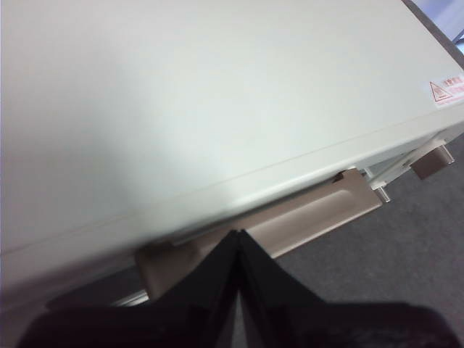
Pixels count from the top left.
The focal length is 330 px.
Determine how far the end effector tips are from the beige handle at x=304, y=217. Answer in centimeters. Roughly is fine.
6cm
